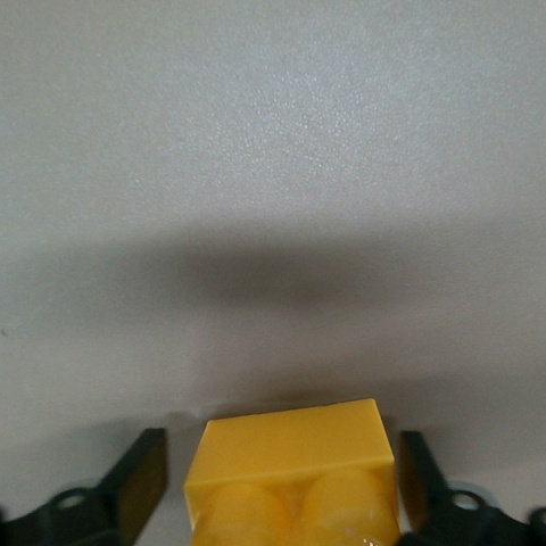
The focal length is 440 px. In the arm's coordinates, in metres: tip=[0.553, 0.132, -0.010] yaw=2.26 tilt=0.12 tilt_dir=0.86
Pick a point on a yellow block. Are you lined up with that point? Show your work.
Yellow block: at (297, 477)
Going straight down, the gripper lands at: (284, 444)
Offset right in the image ≈ 0.006 m
Offset up in the image ≈ 0.013 m (measured parallel to the ground, though from here the point appears below the landing spot)
Image right, in the arm's axes = (cos(yaw), sin(yaw)) = (cos(2.26), sin(2.26)) = (-0.636, 0.772)
Image up, in the arm's axes = (-sin(yaw), cos(yaw)) = (-0.772, -0.636)
Move = offset right · image right + offset up · image up = 0.006 · (-0.636, 0.772) + 0.013 · (-0.772, -0.636) = (-0.014, -0.004) m
New position = tip + move = (0.553, 0.132) + (-0.014, -0.004) = (0.539, 0.128) m
Distance to move = √((-0.014)² + (-0.004)²) = 0.015 m
Lined up (within 0.02 m)? 0.015 < 0.02, so yes
